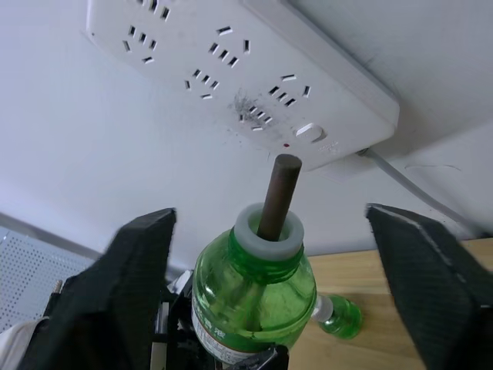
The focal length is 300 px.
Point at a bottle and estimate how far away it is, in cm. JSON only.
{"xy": [340, 317], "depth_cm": 34.0}
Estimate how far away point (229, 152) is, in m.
0.33
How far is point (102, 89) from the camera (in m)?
0.31
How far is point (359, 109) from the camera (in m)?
0.19
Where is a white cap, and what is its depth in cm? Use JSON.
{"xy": [249, 243], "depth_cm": 10.0}
